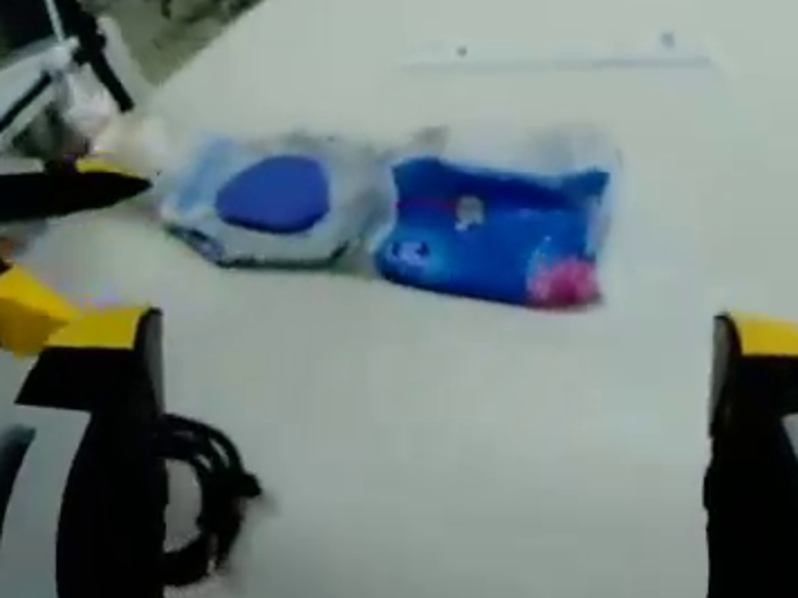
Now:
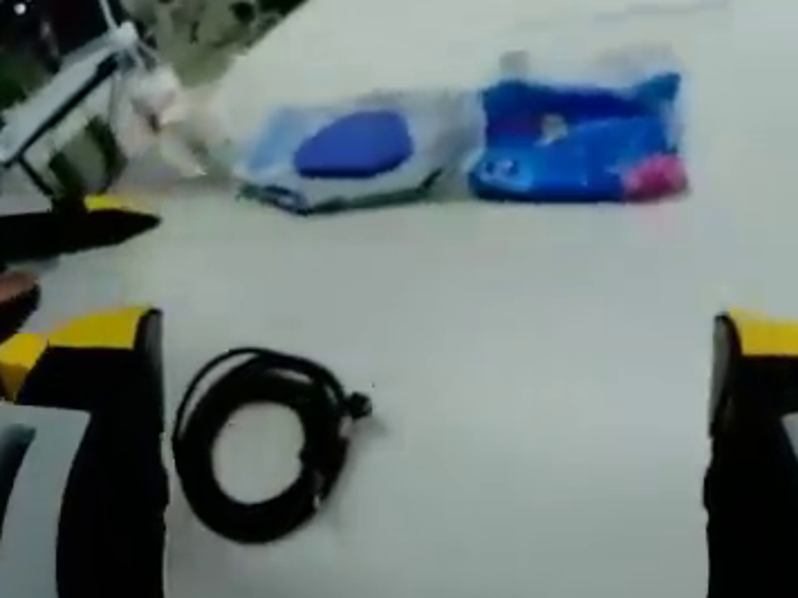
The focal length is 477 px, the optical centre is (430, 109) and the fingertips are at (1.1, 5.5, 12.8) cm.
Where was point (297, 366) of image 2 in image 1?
[200, 432]
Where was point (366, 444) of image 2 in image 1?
[259, 519]
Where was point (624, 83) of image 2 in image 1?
[549, 171]
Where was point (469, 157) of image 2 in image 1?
[378, 233]
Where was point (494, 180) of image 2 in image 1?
[400, 263]
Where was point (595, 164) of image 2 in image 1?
[506, 262]
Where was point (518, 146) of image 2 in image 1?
[431, 227]
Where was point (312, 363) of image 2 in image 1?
[214, 431]
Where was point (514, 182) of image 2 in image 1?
[421, 268]
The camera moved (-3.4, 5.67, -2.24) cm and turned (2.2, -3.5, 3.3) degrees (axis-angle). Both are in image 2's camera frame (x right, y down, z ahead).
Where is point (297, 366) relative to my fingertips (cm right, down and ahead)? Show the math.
Same point in image 1: (200, 432)
Lens distortion: too large to triangulate
Estimated depth: about 21.7 cm
Right of the camera: about -7.0 cm
Down from the camera: about 13.5 cm
From the fingertips = (right, down, depth) - fingertips = (-7.0, 13.5, 21.7) - (1.1, 5.5, 12.8) = (-8.1, 8.0, 8.9) cm
Between the fingers? no
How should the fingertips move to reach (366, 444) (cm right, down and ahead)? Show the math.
Same point in image 1: (259, 519)
Lens distortion: too large to triangulate
Estimated depth: about 17.7 cm
Right of the camera: about -2.9 cm
Down from the camera: about 15.3 cm
From the fingertips = (right, down, depth) - fingertips = (-2.9, 15.3, 17.7) - (1.1, 5.5, 12.8) = (-4.0, 9.8, 4.9) cm
Between the fingers? no
